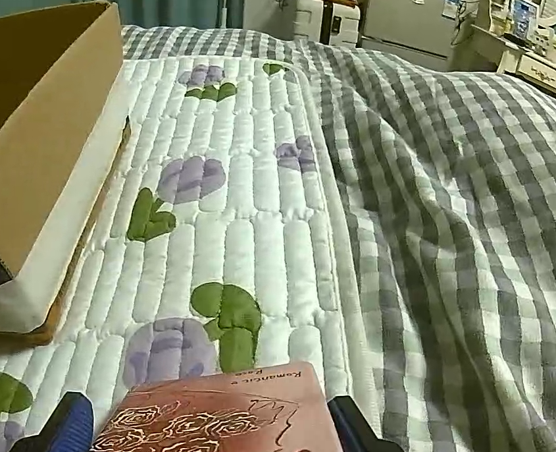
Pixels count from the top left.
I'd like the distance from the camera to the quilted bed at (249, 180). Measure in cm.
About 24.1 cm.

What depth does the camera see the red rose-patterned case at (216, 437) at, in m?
About 0.095 m.

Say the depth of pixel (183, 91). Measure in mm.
About 336 mm.

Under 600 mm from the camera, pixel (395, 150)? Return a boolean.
True

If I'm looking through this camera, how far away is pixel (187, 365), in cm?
About 15.6 cm.

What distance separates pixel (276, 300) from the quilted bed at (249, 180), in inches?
About 3.5 in.

